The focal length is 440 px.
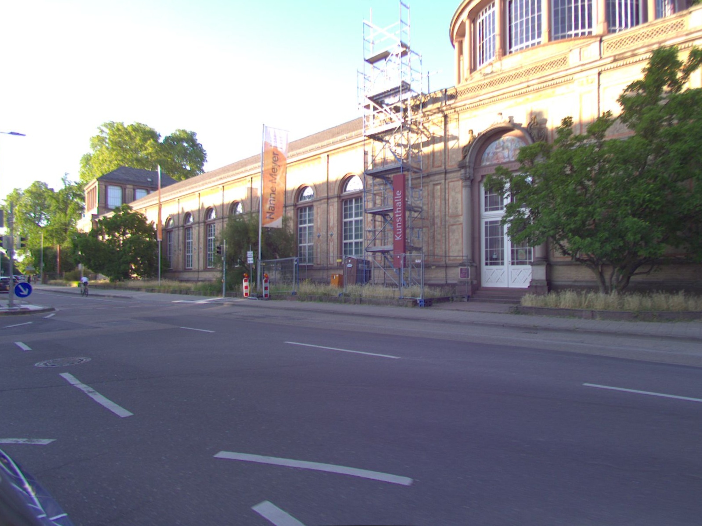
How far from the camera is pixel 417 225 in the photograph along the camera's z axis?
922 inches

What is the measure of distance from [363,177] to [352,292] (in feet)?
19.9

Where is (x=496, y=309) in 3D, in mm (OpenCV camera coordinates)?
(5835, 1811, 17341)

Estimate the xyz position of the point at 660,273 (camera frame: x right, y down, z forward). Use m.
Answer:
(11.41, 0.37, 15.64)

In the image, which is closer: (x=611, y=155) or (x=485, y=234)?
(x=611, y=155)

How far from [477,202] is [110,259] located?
38938mm

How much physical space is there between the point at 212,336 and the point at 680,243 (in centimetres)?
1405

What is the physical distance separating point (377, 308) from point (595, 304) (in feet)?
28.5

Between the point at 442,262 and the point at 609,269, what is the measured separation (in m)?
7.65

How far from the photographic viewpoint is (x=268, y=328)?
13.5 m

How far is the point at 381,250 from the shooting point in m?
22.3

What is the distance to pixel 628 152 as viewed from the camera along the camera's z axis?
1178cm

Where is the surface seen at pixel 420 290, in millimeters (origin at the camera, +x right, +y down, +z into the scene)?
(3164, 1242, 19903)

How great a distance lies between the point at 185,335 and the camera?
1158 cm

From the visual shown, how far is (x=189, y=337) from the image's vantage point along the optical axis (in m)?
11.2

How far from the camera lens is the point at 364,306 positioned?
19.9m

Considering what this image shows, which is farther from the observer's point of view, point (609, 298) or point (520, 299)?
point (520, 299)

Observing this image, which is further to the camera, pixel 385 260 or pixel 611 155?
pixel 385 260

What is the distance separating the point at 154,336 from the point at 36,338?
2.83 meters

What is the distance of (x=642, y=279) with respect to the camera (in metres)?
16.1

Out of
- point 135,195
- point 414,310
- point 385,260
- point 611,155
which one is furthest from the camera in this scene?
point 135,195

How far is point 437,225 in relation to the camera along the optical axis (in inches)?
884

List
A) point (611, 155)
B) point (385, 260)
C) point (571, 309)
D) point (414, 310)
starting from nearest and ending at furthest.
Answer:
point (611, 155)
point (571, 309)
point (414, 310)
point (385, 260)
